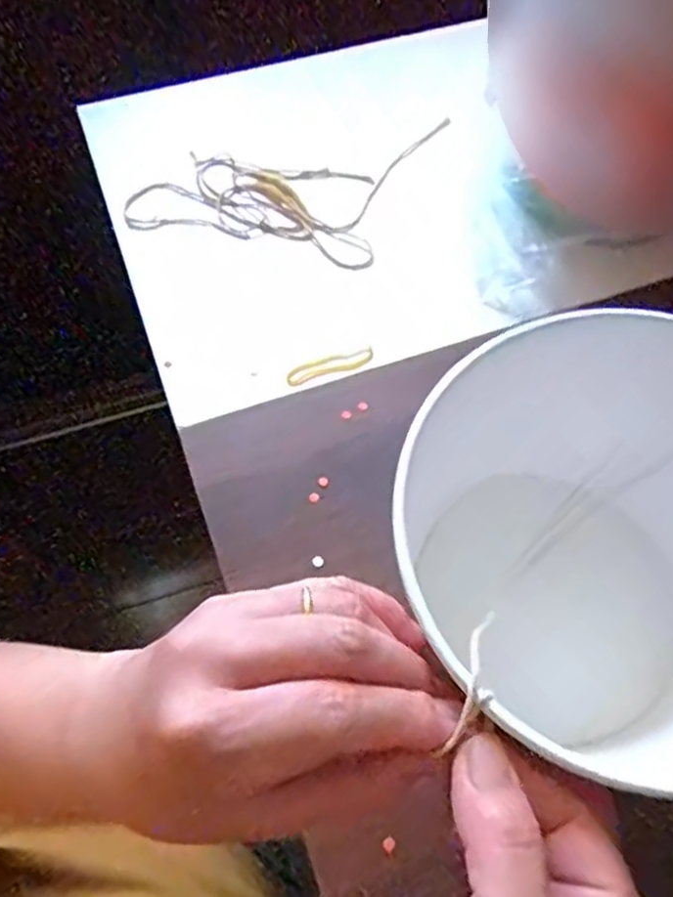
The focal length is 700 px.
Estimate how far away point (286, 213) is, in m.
0.47
